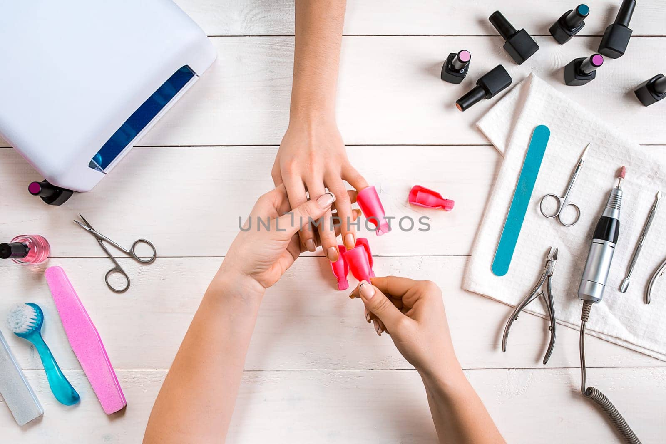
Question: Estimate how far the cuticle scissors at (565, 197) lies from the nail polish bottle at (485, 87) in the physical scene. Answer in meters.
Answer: About 0.152 m apart.

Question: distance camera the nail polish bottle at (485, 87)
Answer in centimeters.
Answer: 52.9 cm.

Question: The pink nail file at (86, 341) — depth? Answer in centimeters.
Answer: Maybe 53.0 cm.

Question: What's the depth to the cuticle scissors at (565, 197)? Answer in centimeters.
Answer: Depth: 53.0 cm.

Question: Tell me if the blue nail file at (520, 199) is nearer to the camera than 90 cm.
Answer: Yes

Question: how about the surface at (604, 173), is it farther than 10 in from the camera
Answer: Yes

